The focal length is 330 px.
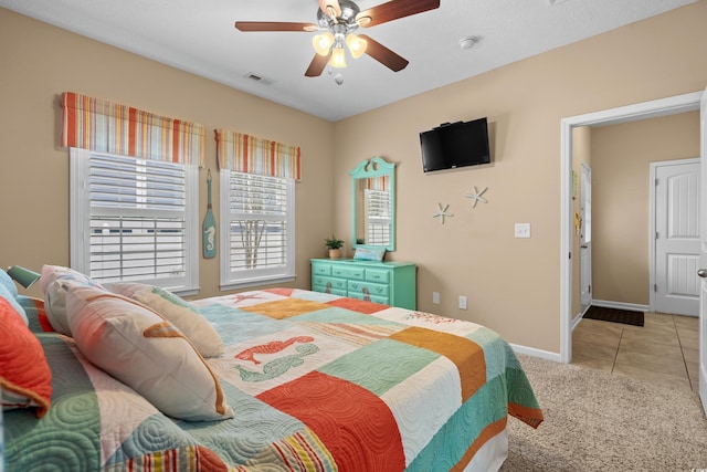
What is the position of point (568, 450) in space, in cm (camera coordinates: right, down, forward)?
(114, 114, 178)

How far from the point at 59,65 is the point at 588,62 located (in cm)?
422

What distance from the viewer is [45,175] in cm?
251

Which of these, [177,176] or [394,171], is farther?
[394,171]

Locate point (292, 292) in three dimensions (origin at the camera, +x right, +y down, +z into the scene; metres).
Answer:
(-0.47, 0.43, 2.56)

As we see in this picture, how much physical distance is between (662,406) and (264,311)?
2671mm

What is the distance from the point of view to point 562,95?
2.92m

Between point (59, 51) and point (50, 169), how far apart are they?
0.91 m

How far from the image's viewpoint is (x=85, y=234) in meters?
2.68

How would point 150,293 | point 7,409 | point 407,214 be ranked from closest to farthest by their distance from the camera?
point 7,409 → point 150,293 → point 407,214

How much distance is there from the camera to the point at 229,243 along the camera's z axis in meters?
3.60

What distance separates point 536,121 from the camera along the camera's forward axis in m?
3.06

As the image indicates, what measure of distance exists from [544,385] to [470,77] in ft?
9.56

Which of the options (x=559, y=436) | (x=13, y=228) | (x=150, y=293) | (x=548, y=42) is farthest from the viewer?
(x=548, y=42)

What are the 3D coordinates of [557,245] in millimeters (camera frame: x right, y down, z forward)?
(1791, 87, 2936)

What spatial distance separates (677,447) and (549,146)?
2.27m

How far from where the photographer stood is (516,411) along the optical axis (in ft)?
5.41

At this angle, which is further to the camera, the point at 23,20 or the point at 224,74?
the point at 224,74

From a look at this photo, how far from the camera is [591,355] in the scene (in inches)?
122

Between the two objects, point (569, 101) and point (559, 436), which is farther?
point (569, 101)

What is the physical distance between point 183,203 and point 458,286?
292 centimetres

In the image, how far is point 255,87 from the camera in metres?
3.66

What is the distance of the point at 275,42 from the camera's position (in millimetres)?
2811
